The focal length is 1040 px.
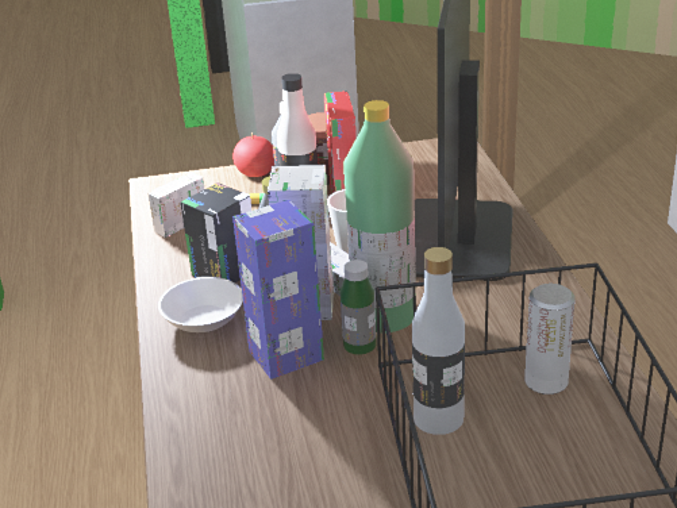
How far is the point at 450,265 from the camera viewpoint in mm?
1121

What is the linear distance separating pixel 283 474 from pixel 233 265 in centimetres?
40.5

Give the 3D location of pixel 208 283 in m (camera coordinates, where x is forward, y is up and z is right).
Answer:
(1.471, -0.041, -0.182)

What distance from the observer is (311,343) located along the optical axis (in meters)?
1.328

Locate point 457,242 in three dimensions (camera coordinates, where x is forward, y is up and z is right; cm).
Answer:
(155.9, 1.7, 17.8)

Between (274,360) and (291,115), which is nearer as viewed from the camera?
(274,360)

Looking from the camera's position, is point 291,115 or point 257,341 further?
point 291,115

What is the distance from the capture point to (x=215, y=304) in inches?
57.61

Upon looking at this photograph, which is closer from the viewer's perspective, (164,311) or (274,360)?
(274,360)

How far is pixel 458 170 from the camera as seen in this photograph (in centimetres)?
149.0

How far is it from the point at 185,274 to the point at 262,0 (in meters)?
1.446

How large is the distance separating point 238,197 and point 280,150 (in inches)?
6.59

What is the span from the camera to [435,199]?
1674 mm

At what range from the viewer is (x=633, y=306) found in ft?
9.252

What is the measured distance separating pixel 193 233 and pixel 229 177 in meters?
0.330

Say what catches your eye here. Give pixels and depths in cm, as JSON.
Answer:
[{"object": "monitor", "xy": [460, 147], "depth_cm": 147.0}, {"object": "bowl", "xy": [200, 304], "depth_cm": 146.6}, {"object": "bottle", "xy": [383, 212], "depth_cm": 129.6}, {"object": "box", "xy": [280, 287], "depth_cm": 126.2}]

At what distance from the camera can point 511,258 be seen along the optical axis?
1.532m

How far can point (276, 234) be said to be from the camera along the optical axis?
4.016ft
